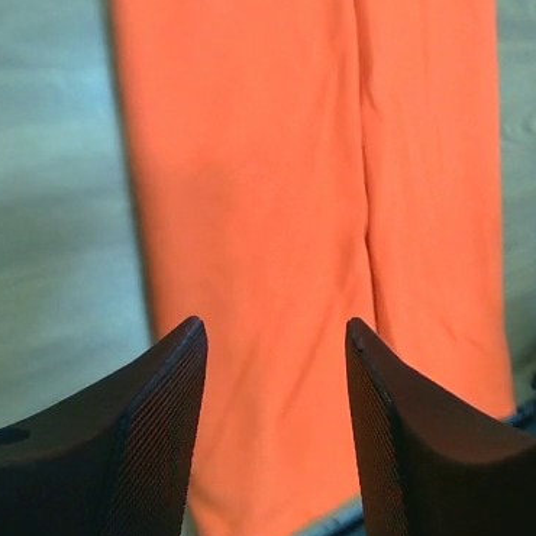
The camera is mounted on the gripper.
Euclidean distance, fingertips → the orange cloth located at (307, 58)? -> About 15.6 centimetres from the orange cloth located at (307, 58).
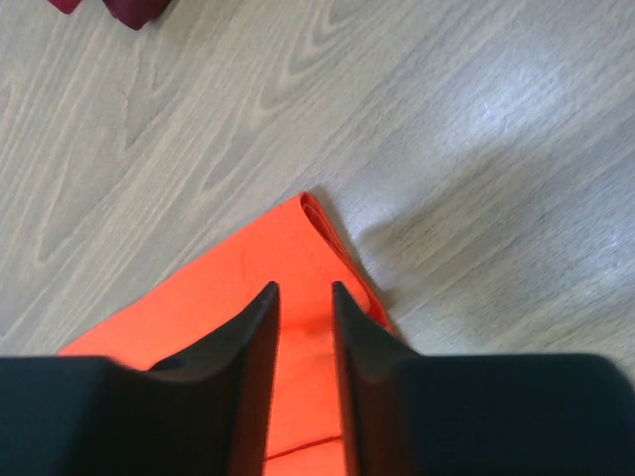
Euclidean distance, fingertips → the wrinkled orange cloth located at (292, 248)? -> About 4.7 centimetres from the wrinkled orange cloth located at (292, 248).
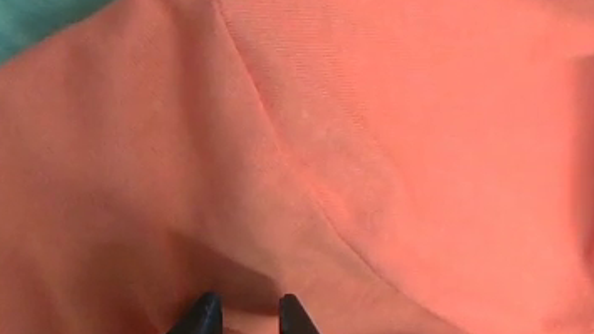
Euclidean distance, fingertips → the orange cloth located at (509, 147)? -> About 7.4 centimetres from the orange cloth located at (509, 147).
